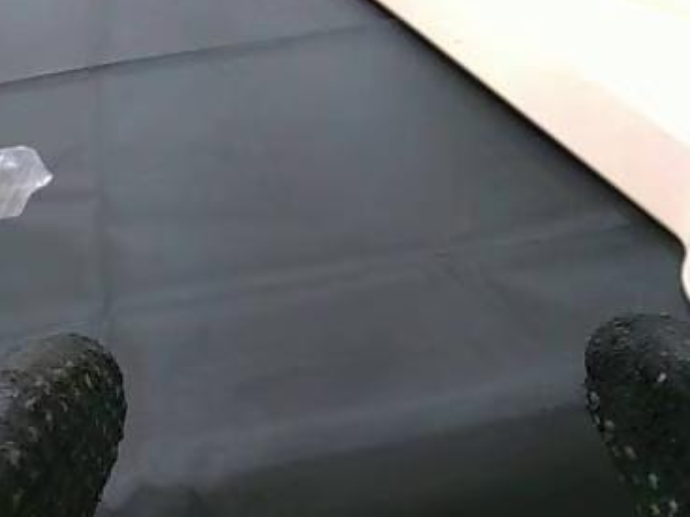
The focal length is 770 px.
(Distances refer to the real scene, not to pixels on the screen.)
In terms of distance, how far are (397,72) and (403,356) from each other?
186mm

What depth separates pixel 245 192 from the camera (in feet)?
0.979

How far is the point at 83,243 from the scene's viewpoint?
0.279 meters

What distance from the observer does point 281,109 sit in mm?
349

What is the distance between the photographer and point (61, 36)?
43.2 centimetres

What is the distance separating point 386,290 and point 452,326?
0.085ft

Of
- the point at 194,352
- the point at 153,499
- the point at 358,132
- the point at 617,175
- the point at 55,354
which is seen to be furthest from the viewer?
the point at 358,132

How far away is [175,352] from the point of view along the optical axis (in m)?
0.232

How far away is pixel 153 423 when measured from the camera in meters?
0.211

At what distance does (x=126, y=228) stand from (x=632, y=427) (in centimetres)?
22.8

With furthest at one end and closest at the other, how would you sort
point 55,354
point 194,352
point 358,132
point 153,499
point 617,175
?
point 358,132 > point 617,175 > point 194,352 > point 153,499 > point 55,354

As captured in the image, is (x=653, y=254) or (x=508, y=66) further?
(x=508, y=66)

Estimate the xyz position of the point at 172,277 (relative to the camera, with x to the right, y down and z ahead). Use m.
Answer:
(-0.059, 0.007, 0.260)

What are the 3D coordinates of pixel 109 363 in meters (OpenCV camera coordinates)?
(-0.030, 0.013, 0.096)

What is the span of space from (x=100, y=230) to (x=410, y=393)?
5.45 inches

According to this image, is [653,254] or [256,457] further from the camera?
[653,254]

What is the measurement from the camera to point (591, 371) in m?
0.101

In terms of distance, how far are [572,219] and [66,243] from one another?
0.599ft

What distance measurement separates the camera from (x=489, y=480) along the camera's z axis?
203 millimetres

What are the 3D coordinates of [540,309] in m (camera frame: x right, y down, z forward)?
(0.060, 0.016, 0.240)

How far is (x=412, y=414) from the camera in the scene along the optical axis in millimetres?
211

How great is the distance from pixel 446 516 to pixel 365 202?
0.126m

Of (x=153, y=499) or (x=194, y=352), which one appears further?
(x=194, y=352)
